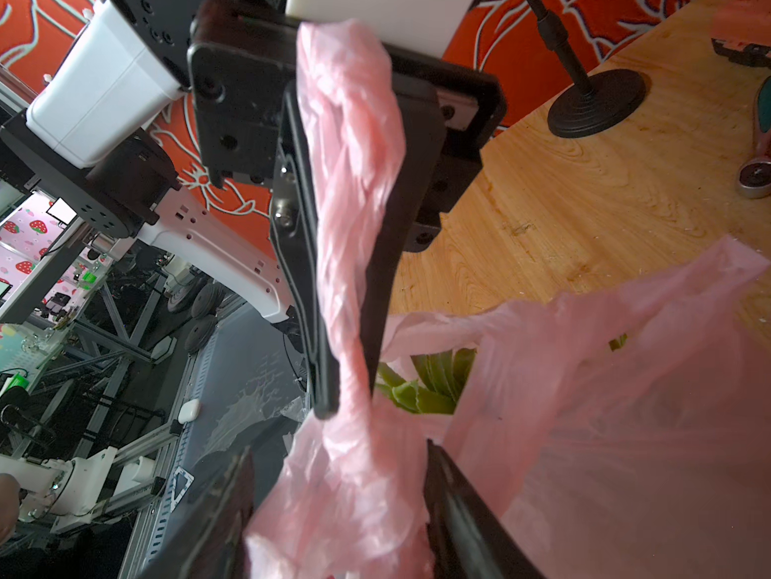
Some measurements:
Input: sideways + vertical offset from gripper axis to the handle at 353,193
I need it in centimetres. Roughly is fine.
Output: Right 0 cm; up 7 cm
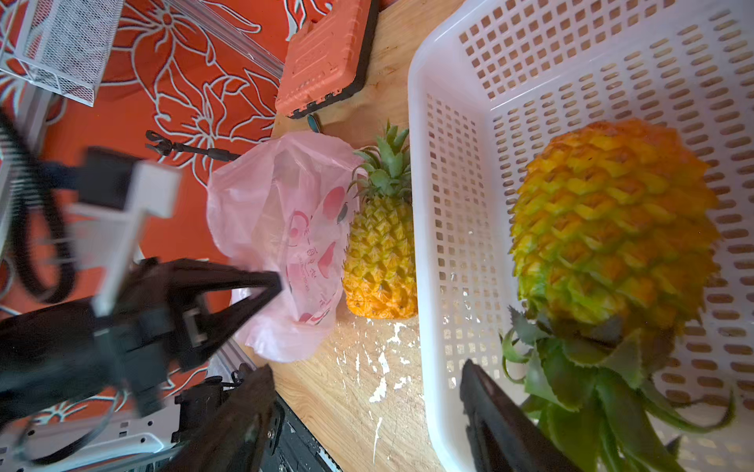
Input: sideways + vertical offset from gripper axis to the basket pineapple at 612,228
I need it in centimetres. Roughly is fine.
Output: Right 13 cm; up 3 cm
